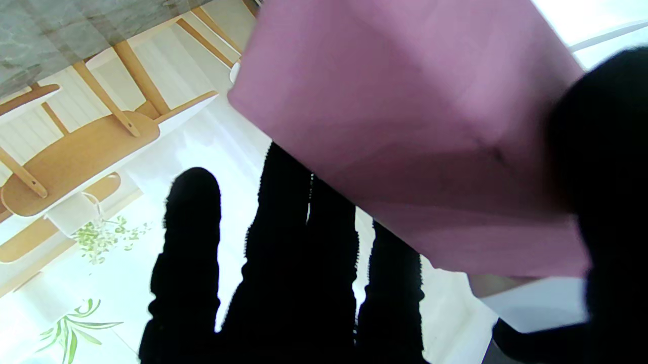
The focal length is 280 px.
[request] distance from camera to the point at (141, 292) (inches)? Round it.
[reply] 13
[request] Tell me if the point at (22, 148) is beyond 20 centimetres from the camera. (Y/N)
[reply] Y
